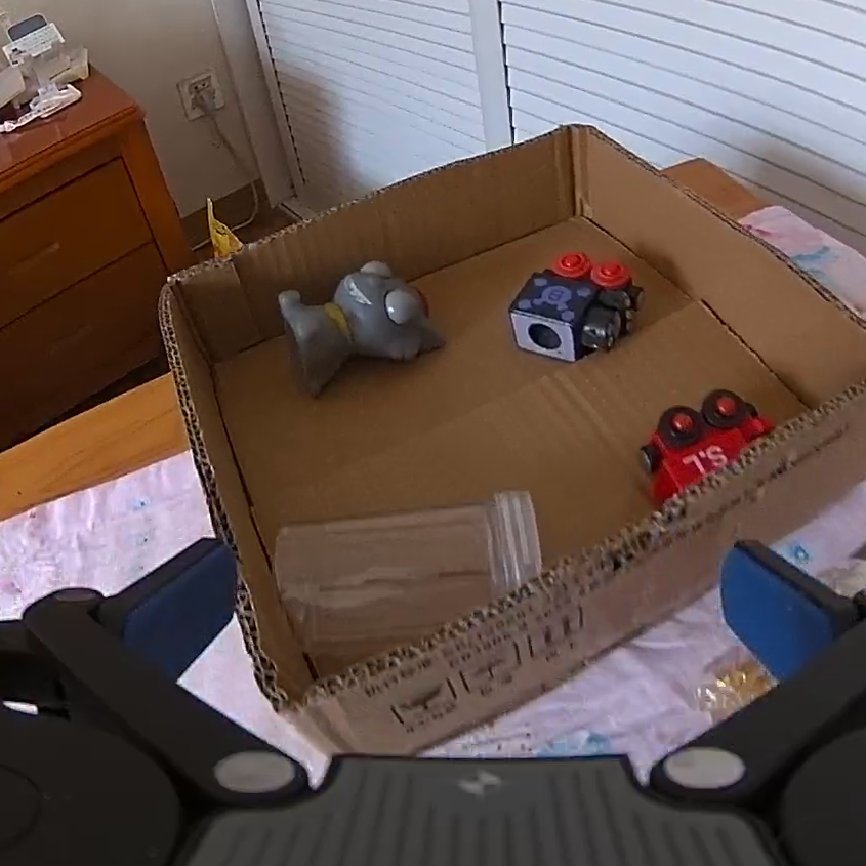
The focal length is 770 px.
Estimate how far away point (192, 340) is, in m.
0.366
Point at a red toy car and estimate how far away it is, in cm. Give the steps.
Position in the image: (701, 439)
Edges: (646, 468), (750, 404)
Size in the image = √((750 - 646)² + (468 - 404)²) = 122 px
True size ≈ 4.9 cm
Distance = focal length × true size / size in the image = 770 × 4.9 / 122 = 30.9 cm
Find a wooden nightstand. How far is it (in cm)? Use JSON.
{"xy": [24, 277], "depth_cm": 94.0}
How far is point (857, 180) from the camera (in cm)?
51.5
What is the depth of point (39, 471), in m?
0.373
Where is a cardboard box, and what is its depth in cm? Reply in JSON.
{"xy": [467, 420], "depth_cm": 34.6}
